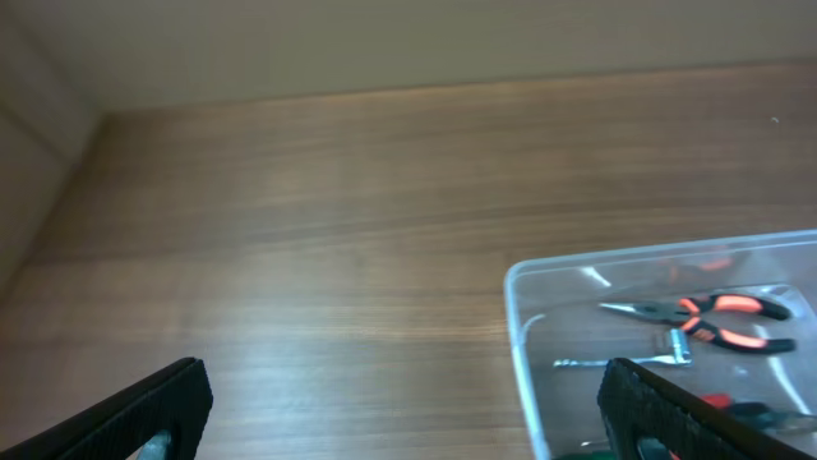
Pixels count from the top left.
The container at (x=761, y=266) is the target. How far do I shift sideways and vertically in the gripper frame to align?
13.0 inches right, 5.0 inches down
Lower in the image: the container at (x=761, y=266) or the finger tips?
The finger tips
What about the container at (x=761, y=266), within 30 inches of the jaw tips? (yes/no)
Yes
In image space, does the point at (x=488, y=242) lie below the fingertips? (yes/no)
No
